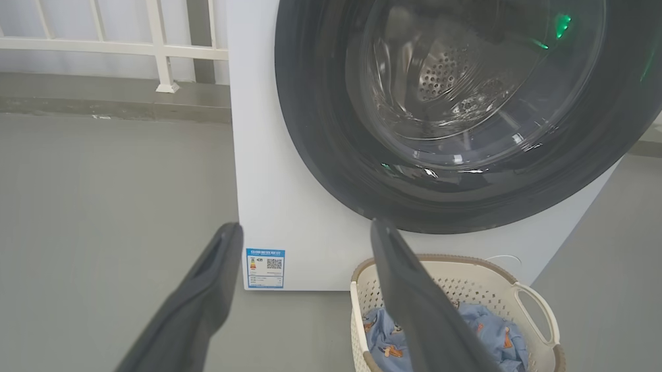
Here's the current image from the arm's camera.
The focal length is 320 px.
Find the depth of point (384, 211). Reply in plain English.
Looks like 0.469 meters.
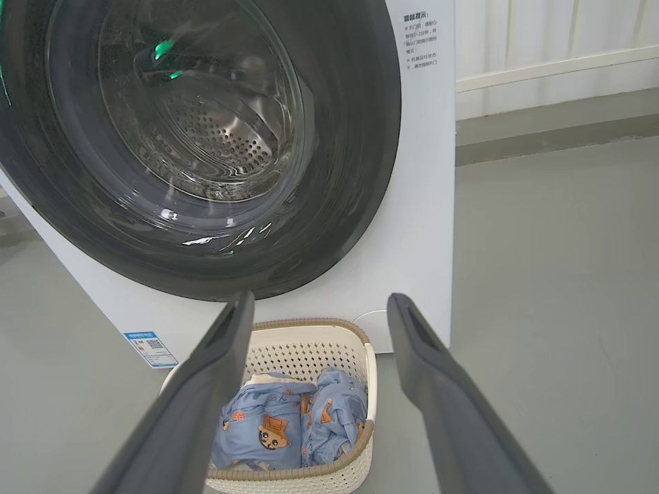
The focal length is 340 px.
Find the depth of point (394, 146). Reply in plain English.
Looks like 0.329 meters.
